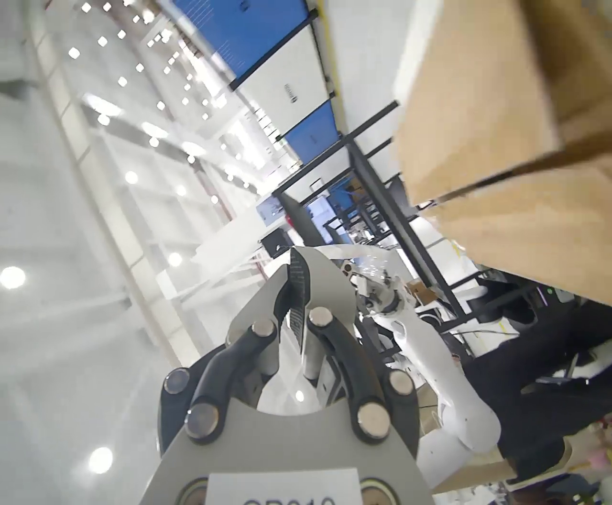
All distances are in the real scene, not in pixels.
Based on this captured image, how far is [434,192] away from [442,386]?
440mm

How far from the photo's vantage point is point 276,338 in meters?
0.08

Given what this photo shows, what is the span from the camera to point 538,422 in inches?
22.02

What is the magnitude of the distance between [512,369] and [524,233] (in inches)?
31.22

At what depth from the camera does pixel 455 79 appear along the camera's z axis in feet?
0.50

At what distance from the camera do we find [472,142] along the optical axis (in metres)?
0.16

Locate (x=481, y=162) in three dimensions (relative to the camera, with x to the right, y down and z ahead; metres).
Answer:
(0.135, -0.067, 0.160)

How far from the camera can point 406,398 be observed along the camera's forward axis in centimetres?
6.5

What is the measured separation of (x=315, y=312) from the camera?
86 millimetres

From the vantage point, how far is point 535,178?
0.437 feet

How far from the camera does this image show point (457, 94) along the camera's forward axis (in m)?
0.16

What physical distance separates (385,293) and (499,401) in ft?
1.90

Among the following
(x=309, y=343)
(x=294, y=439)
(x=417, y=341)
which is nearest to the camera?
(x=294, y=439)

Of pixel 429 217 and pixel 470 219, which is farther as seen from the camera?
pixel 429 217

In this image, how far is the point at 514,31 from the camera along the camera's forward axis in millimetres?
91

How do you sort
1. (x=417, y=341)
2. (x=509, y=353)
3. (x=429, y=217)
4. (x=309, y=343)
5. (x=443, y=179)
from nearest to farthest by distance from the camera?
(x=309, y=343) < (x=443, y=179) < (x=429, y=217) < (x=417, y=341) < (x=509, y=353)

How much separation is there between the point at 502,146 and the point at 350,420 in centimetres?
17.3

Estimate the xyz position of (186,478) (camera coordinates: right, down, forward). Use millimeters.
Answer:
(-24, 49, 48)

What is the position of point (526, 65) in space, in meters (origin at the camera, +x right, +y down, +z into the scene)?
(0.109, -0.090, 0.094)

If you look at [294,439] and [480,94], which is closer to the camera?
[294,439]

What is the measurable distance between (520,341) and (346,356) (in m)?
1.05

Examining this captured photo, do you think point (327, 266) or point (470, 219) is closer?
point (327, 266)

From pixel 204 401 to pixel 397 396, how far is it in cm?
5.3
